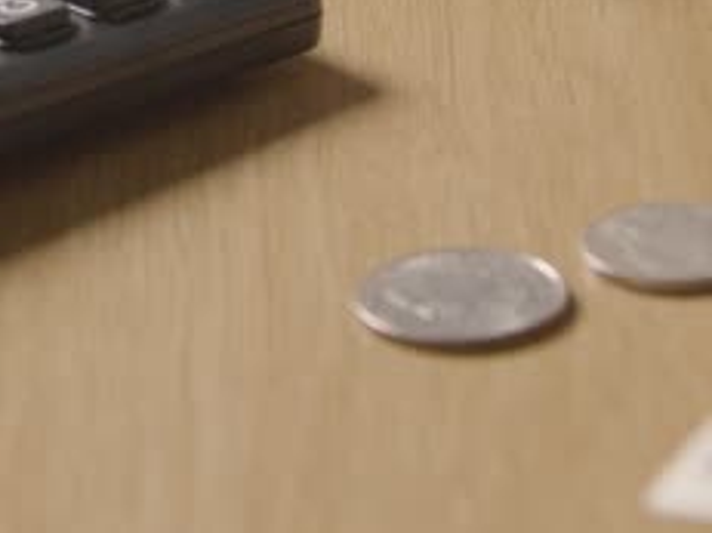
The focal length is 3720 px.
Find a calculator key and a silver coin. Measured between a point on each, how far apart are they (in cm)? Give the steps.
Calculator key: pixel (10, 13), depth ≈ 44.8 cm
Silver coin: pixel (463, 297), depth ≈ 41.8 cm
Offset across the image ≈ 6.1 cm
Depth offset = 44.8 - 41.8 = 3.0 cm
Distance = sqrt(offset across the image^2 + depth offset^2) = sqrt(6.1^2 + 3.0^2) = 6.8 cm
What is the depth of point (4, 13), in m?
0.448
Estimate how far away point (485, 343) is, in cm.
41.0
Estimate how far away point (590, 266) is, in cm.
42.3
